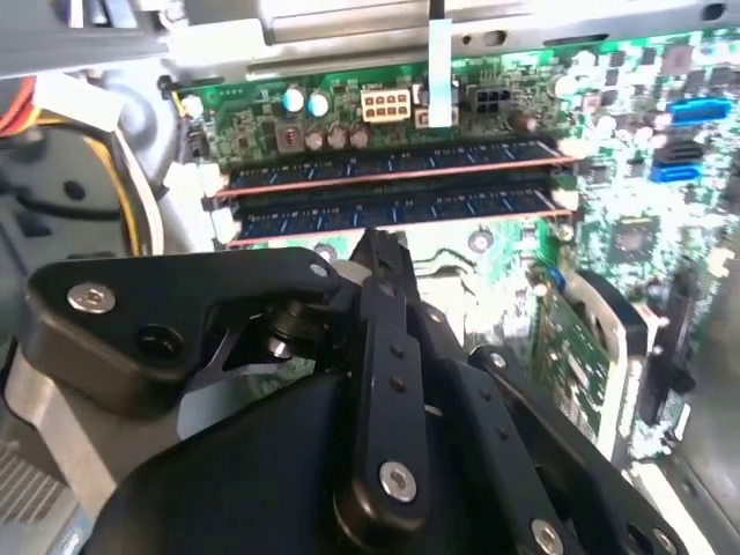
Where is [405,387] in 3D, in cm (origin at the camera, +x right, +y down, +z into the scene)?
(0.6, 2.0, 8.1)

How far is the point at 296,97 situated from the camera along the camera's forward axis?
17.9cm

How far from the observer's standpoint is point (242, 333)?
102mm

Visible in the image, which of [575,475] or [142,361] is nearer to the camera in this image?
[142,361]

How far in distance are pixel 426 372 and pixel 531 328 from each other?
158 millimetres

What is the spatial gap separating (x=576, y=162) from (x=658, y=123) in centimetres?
4.4

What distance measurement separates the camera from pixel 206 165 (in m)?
0.201

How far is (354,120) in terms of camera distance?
0.185m

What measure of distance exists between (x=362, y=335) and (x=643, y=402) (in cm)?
24.6

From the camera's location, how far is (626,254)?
22.2 centimetres

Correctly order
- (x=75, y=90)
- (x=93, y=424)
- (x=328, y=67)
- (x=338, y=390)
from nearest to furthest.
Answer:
(x=93, y=424), (x=338, y=390), (x=75, y=90), (x=328, y=67)

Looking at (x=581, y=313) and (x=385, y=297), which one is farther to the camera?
(x=581, y=313)

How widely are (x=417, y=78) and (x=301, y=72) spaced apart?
0.048 meters

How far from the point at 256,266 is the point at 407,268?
0.057 meters

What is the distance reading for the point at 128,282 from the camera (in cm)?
7.5

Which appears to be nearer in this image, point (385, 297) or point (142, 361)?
point (142, 361)

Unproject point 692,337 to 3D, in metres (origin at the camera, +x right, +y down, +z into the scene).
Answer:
(0.176, 0.033, 0.246)

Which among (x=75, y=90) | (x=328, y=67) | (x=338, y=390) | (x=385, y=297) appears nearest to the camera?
(x=338, y=390)

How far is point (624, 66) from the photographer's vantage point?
0.181 m

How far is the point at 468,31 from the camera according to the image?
18.5 centimetres

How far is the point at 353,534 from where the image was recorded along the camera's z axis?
2.33 inches

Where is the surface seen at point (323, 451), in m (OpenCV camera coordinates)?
(-0.007, 0.027, 0.070)

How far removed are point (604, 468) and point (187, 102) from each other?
0.190 meters
